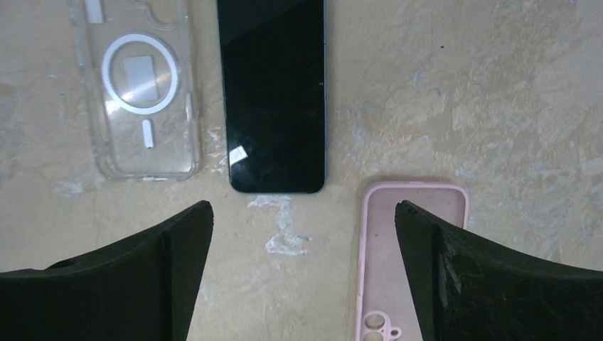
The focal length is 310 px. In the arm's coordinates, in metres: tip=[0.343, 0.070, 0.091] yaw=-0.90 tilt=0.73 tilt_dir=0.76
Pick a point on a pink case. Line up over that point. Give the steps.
Pink case: at (386, 315)
Going straight down, the gripper lands at: (312, 179)
Offset right in the picture ≈ 0.059 m
Offset up in the picture ≈ -0.113 m
Picture right, in the arm's axes = (cos(yaw), sin(yaw)) = (cos(-0.90), sin(-0.90)) = (0.622, -0.783)
Picture up, in the arm's axes = (-sin(yaw), cos(yaw)) = (0.783, 0.622)
Move = offset right · picture right + offset up · picture up = 0.059 · (0.622, -0.783) + (-0.113) · (0.783, 0.622) = (-0.052, -0.116) m
Goal = tip + move = (0.343, 0.070) + (-0.052, -0.116) = (0.291, -0.046) m
Distance to move = √((-0.052)² + (-0.116)²) = 0.127 m
Lined up before the move (within 0.02 m)? 0.127 ≥ 0.02, so no
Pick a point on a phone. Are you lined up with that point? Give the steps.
Phone: at (271, 28)
Going straight down, the gripper lands at: (312, 179)
Offset right in the picture ≈ -0.028 m
Offset up in the picture ≈ 0.101 m
Picture right, in the arm's axes = (cos(yaw), sin(yaw)) = (cos(-0.90), sin(-0.90)) = (0.622, -0.783)
Picture up, in the arm's axes = (-sin(yaw), cos(yaw)) = (0.783, 0.622)
Move = offset right · picture right + offset up · picture up = -0.028 · (0.622, -0.783) + 0.101 · (0.783, 0.622) = (0.062, 0.085) m
Goal = tip + move = (0.343, 0.070) + (0.062, 0.085) = (0.405, 0.155) m
Distance to move = √(0.062² + 0.085²) = 0.105 m
Lined up (within 0.02 m)? 0.105 ≥ 0.02, so no
